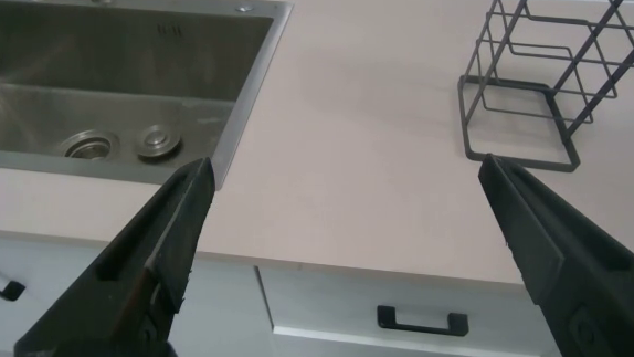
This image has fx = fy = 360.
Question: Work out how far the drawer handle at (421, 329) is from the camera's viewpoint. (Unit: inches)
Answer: About 16.1 inches

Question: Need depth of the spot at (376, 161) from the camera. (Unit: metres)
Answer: About 0.386 metres

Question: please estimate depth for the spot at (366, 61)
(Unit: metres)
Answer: About 0.524 metres

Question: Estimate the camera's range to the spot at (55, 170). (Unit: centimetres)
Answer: About 36.9 centimetres

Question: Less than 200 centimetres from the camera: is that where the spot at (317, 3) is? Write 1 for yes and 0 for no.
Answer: 1

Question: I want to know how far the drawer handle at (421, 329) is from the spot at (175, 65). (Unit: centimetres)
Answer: About 61.3 centimetres

